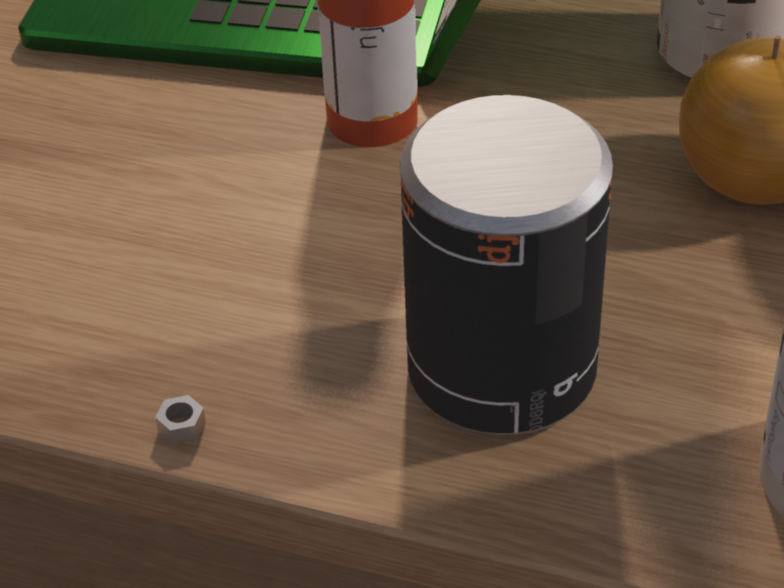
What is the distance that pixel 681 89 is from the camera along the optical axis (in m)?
0.79

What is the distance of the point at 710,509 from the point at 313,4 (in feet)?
1.12

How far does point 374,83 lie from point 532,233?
19.7cm

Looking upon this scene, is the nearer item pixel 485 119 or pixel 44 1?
pixel 485 119

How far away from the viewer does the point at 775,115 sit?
2.235 ft

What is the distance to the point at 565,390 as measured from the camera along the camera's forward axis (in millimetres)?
627

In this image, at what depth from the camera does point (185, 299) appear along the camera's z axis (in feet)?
2.29

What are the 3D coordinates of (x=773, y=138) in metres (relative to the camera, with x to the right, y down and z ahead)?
(0.154, -0.063, 0.682)

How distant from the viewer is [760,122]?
26.85 inches

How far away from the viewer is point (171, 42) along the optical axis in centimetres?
80.6

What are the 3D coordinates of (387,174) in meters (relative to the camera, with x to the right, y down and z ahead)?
(-0.002, -0.053, 0.750)

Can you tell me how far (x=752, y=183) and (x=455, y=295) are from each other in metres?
0.17

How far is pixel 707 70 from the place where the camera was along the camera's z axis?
70.4 cm

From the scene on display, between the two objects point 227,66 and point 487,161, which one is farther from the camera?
point 227,66

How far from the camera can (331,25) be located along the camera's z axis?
2.379 feet

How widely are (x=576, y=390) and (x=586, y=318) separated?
0.04 m

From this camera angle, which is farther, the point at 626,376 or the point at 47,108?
the point at 47,108
